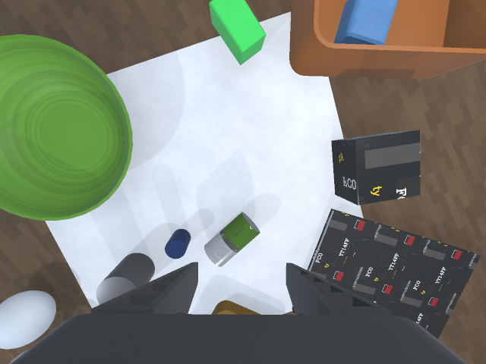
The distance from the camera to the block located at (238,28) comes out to 0.20 meters.
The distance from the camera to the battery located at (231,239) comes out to 0.24 meters.
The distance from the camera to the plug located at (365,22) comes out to 0.21 meters.
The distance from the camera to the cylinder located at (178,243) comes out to 0.24 meters.
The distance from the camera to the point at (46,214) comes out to 0.21 meters.
